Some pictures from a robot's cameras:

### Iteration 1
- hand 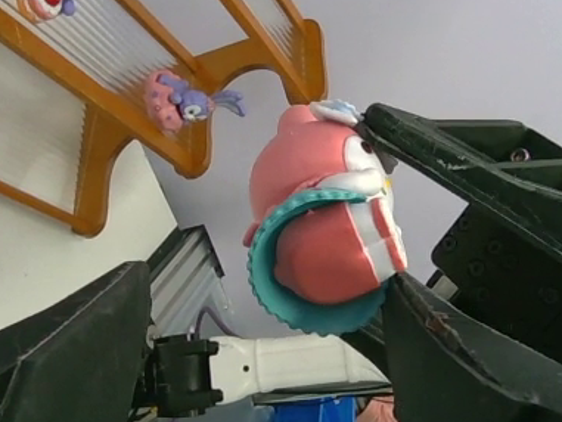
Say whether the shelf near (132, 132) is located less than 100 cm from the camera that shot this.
Yes
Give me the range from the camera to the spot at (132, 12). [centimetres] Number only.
56.1
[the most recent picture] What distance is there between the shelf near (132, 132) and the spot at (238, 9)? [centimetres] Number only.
15.5

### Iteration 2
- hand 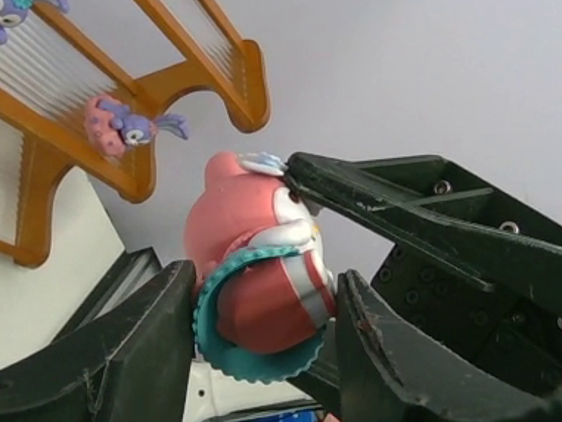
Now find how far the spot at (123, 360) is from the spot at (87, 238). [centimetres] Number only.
71.8
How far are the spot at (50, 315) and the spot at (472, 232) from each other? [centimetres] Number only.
60.6
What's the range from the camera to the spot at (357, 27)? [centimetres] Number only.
71.4
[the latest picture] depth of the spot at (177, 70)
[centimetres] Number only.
63.3

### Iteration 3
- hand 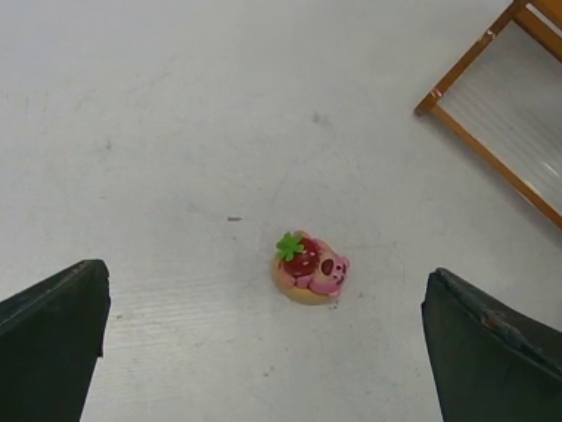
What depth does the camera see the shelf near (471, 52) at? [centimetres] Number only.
55.7
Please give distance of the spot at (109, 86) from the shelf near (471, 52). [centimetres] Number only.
34.0
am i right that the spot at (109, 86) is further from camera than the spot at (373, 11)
No

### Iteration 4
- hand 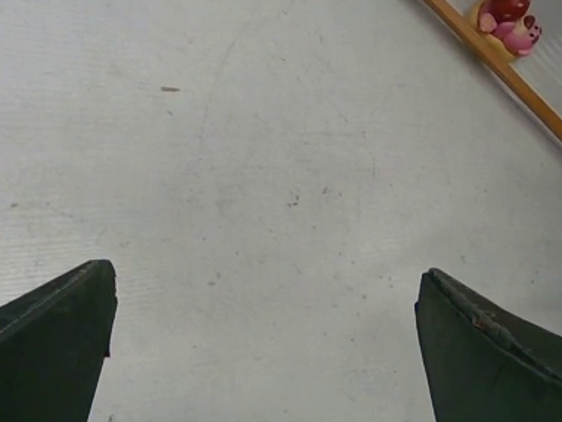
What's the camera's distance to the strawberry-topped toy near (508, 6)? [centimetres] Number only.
45.6
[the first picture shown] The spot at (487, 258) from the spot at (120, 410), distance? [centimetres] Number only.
13.0
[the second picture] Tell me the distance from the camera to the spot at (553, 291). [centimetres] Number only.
16.1
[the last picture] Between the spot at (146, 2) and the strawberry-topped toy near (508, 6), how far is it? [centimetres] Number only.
27.9
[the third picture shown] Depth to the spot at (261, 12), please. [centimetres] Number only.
57.2
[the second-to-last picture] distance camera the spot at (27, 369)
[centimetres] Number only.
10.2
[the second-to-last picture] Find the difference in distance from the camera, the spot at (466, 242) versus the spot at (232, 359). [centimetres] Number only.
7.6
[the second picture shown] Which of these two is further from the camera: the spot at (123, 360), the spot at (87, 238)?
spot at (87, 238)
